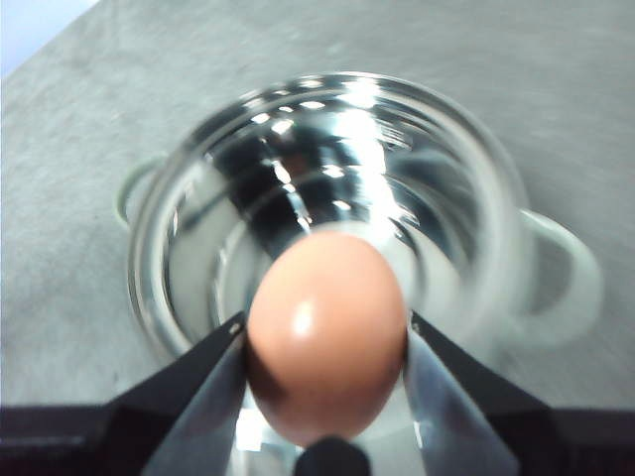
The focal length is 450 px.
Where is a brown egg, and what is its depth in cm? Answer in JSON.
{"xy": [327, 321], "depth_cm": 10.2}
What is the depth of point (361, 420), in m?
0.108
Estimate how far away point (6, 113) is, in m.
0.606
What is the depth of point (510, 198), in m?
0.252
